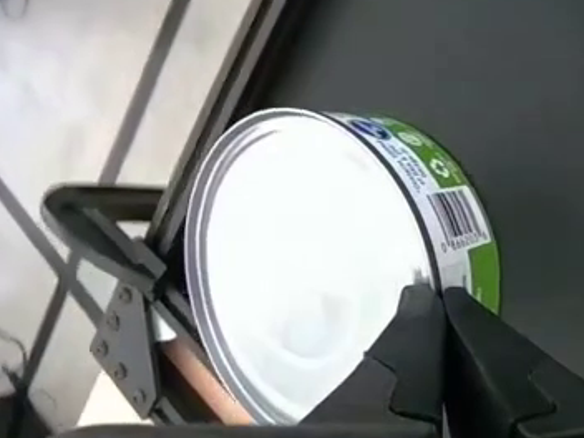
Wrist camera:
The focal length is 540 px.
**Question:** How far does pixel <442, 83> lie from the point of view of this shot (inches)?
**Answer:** Approx. 8.8 inches.

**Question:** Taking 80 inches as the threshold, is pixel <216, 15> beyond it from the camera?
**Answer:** No.

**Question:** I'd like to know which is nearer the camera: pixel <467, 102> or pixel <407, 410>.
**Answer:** Pixel <407, 410>.

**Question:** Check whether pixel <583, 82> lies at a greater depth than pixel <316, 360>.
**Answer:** Yes.

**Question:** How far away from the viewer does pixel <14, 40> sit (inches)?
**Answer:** Approx. 80.1 inches.

